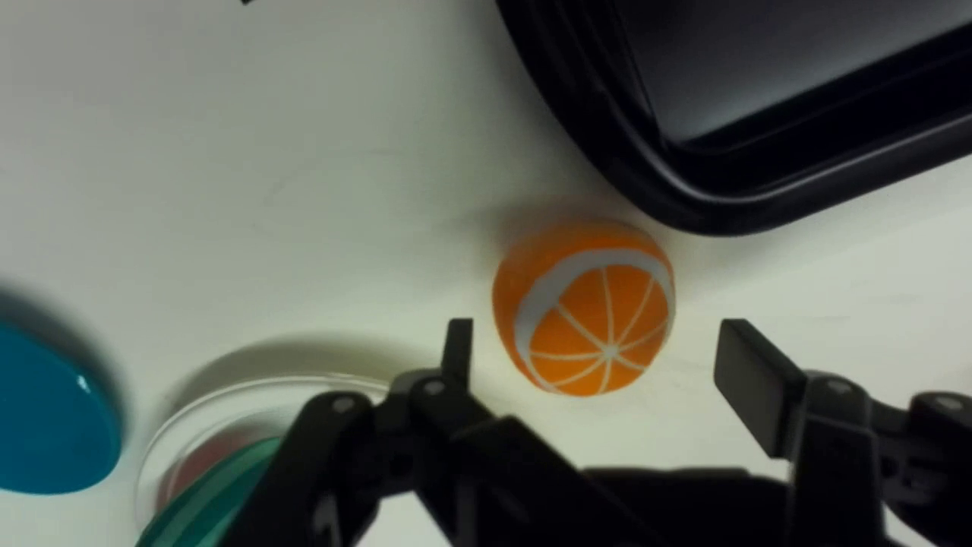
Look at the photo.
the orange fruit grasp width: 5.5 centimetres
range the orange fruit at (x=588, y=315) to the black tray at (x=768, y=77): 8.7 centimetres
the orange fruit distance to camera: 15.8 centimetres
